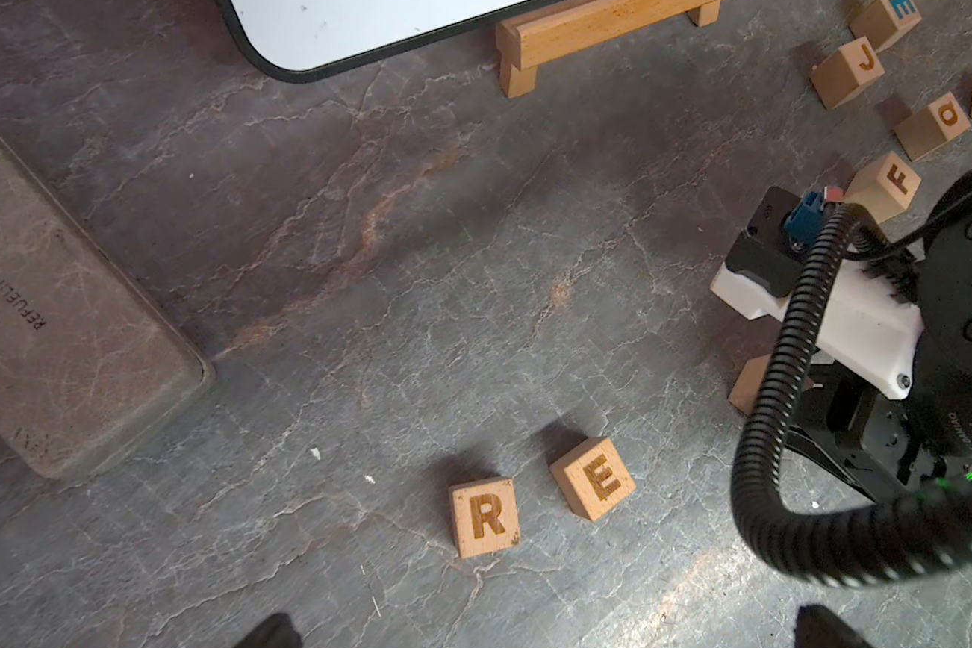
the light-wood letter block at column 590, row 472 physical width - 34 mm
